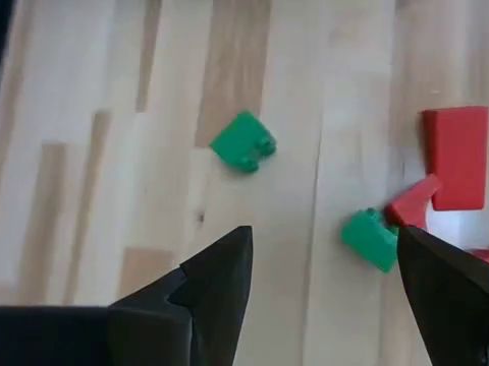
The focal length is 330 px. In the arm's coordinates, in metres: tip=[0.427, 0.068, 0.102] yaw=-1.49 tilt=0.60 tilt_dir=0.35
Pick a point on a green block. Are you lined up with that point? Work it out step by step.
Green block: pixel (370, 241)
Where the gripper would land if lowered vertically: (335, 248)
Offset right in the image ≈ 0.019 m
Offset up in the image ≈ 0.002 m
Image right, in the arm's axes = (cos(yaw), sin(yaw)) = (cos(-1.49), sin(-1.49)) = (0.081, -0.997)
Image up, in the arm's axes = (-sin(yaw), cos(yaw)) = (0.997, 0.081)
Move = offset right × image right + offset up × image up = 0.019 × (0.081, -0.997) + 0.002 × (0.997, 0.081) = (0.004, -0.019) m
Target = tip + move = (0.427, 0.068) + (0.004, -0.019) = (0.431, 0.049) m
Length of the move = √(0.004² + (-0.019)²) = 0.019 m
Lined up (within 0.02 m)? 0.019 < 0.02, so yes
